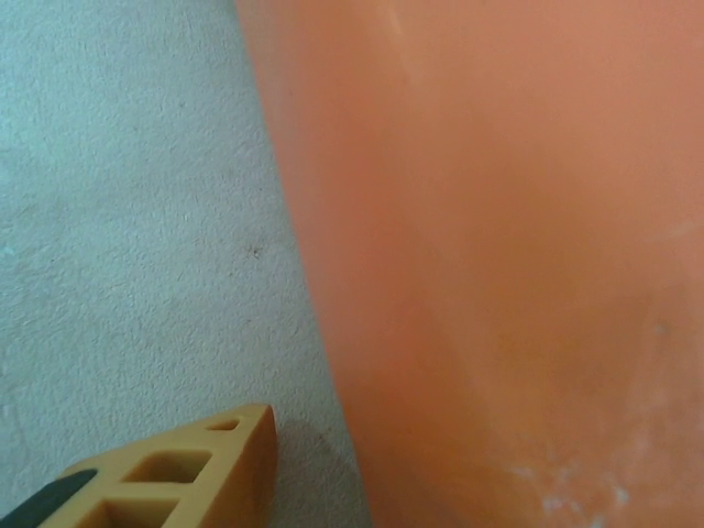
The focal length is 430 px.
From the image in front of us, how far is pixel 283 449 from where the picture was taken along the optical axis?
96 mm

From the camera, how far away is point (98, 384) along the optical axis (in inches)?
3.71

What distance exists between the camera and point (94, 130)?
10.5 cm

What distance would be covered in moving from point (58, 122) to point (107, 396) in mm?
67

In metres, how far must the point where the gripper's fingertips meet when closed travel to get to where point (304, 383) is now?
0.013

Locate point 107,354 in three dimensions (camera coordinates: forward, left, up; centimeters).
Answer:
(9.5, 5.4, -2.1)

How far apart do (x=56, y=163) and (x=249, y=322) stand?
61 mm

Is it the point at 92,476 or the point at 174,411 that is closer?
the point at 92,476

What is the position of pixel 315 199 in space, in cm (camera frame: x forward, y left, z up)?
(9.9, 0.7, 1.4)

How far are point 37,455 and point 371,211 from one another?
8.8 cm

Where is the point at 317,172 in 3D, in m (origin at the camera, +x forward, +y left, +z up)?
(0.098, 0.007, 0.020)

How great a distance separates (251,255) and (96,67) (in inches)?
2.50

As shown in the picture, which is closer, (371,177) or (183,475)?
(183,475)

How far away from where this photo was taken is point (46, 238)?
0.099 m

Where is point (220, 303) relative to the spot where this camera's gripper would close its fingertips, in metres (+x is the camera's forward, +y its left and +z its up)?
(0.007, 0.031, 0.024)

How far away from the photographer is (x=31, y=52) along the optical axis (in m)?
0.107

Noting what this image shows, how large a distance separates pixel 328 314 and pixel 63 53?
0.095m

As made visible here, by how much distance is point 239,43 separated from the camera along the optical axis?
0.373ft

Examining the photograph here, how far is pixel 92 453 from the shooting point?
0.091m

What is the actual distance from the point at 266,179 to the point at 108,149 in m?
0.039

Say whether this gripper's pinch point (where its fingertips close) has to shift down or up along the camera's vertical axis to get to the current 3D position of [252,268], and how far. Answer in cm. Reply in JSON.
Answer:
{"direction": "up", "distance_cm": 3.2}

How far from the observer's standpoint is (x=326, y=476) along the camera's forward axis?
9.6cm

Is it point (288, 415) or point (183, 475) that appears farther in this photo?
point (288, 415)

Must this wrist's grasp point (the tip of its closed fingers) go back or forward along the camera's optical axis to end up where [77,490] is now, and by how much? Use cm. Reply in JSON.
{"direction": "back", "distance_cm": 3.4}

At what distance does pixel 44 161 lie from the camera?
0.102 metres
